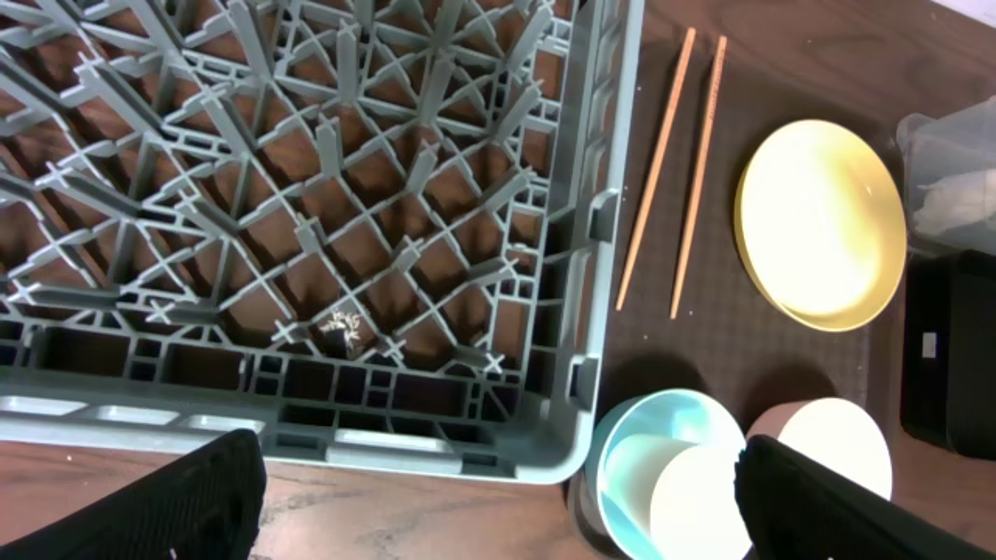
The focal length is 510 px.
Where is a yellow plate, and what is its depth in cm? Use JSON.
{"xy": [817, 215], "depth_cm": 45.1}
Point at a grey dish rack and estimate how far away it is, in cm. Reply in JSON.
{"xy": [171, 344], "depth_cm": 29.5}
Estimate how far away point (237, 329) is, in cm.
31.4
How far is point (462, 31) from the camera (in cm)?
36.0
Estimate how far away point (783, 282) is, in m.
0.43
